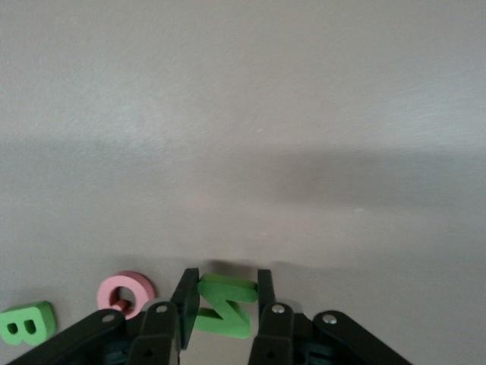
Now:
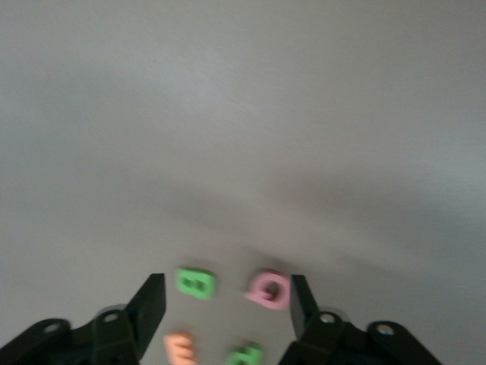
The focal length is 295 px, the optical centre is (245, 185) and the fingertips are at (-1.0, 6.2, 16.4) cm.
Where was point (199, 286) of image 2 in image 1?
[31, 327]
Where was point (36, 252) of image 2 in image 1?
out of view
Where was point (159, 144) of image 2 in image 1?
out of view
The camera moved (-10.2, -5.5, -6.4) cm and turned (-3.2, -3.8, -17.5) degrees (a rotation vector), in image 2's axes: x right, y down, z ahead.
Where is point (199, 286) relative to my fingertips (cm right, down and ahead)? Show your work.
Same point in image 1: (31, 327)
Lens distortion: small
Without the rotation = (31, 327) rotated by (3.2, 3.8, 17.5) degrees = (35, 239)
Shift in x = 35 - 199 = -164 px
Pixels from centre = 35 - 245 = -210 px
Depth = (focal length · move right - pixels from centre · move ahead) / shift = (295 · (-10.2) - (-210) · (-6.4)) / (-164) = (-3009 - 1344) / (-164) = -4353 / (-164) = 26.5 cm
Right of the camera = (x - centre x) · depth / focal length = (199 - 245) · 26.5 / 295 = -4.1 cm
Down from the camera = (y - centre y) · depth / focal length = (286 - 185) · 26.5 / 295 = 9.1 cm
From the fingertips = (right, down, depth) - fingertips = (-4.1, 9.1, 26.5) - (-1.0, 6.2, 16.4) = (-3.1, 2.9, 10.1) cm
Would the fingertips close on that exact spot? no
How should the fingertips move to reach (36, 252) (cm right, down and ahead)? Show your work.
Same point in image 1: out of view, so can't triangulate
Depth ≈ 29.8 cm
Right of the camera ≈ -21.4 cm
Down from the camera ≈ 6.8 cm
From the fingertips = (right, down, depth) - fingertips = (-21.4, 6.8, 29.8) - (-1.0, 6.2, 16.4) = (-20.4, 0.6, 13.4) cm
Would the fingertips close on that exact spot? no
